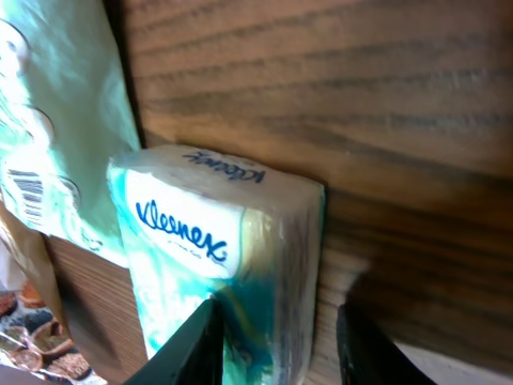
The alignment correction needed for the teal plastic Kleenex tissue pack at (x=35, y=60) in the tool frame is 0.06 m left and 0.07 m up.
